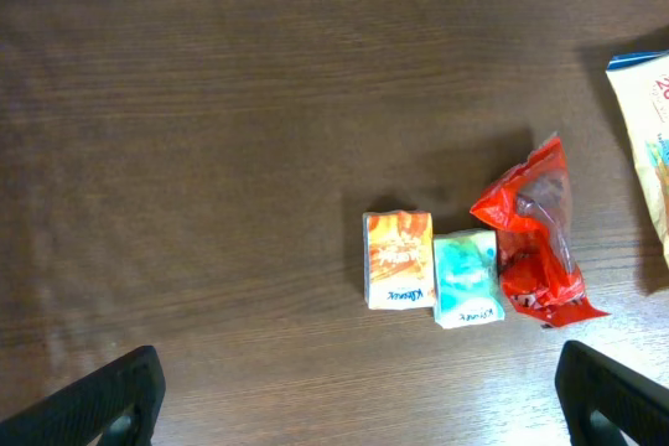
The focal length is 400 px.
> to reach the teal packet do the jaws go right? Return a boolean.
true
> how much left or right till im lined up with the red bag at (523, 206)
Measure in mm.
Estimate: 120 mm right.
> I want to know how far the teal packet is from the camera. Measure in mm.
317 mm or so.
> Along the direction of approach, how far does the red bag lie ahead of the tips? Measure in mm.
Approximately 207 mm.
